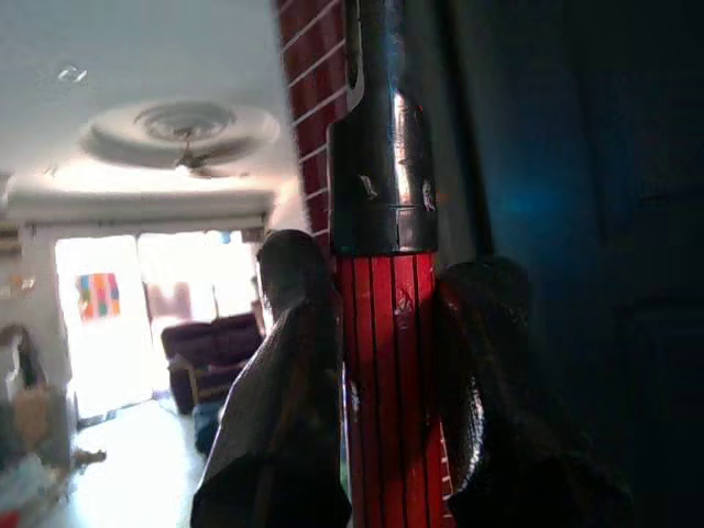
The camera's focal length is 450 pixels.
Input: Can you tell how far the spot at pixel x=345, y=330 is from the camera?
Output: 8.9 cm
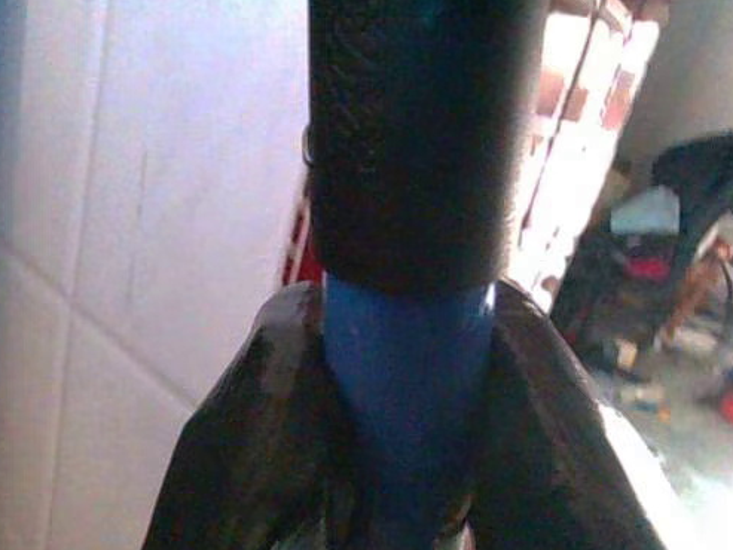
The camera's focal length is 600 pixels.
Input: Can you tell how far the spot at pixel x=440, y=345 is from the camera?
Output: 6.5 cm
